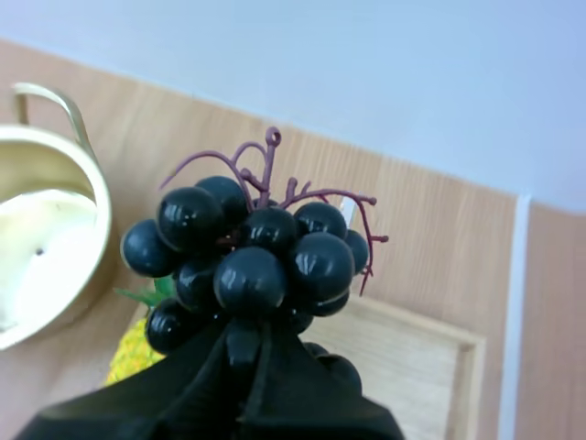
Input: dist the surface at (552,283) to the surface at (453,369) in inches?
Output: 5.1 inches
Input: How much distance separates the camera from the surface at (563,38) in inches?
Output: 8.1 inches
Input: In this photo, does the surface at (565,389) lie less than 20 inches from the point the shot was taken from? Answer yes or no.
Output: yes
